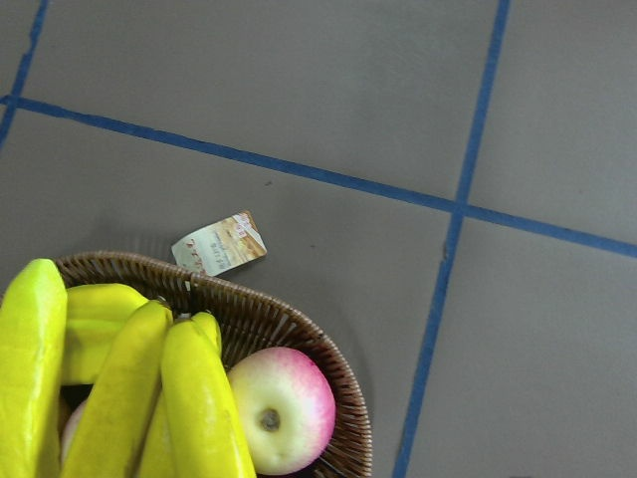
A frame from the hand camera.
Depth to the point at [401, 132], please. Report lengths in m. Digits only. 0.391
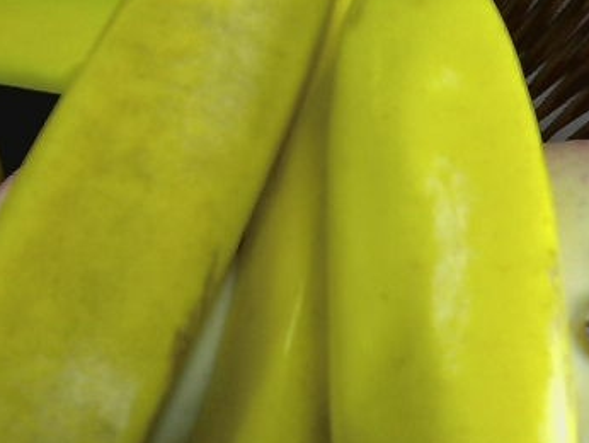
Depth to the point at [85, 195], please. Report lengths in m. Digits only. 0.130
